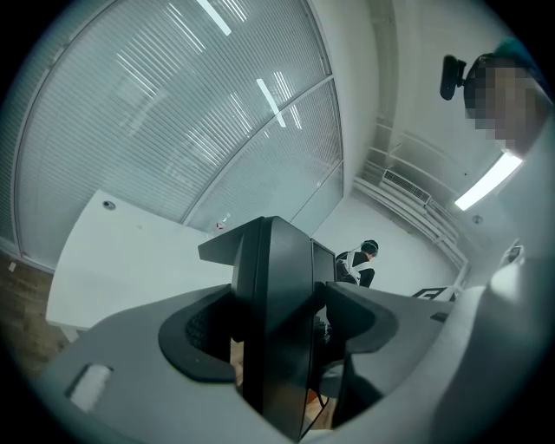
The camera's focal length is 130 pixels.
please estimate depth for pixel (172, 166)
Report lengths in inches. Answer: 21.6 in
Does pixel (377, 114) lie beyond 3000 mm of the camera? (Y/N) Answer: N
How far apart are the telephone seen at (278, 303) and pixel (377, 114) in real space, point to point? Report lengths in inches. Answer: 108.9 in
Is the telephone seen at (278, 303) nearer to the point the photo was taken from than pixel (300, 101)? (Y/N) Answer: Y
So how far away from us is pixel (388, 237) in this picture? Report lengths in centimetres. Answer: 209.2 cm
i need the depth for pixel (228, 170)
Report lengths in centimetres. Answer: 79.0 cm
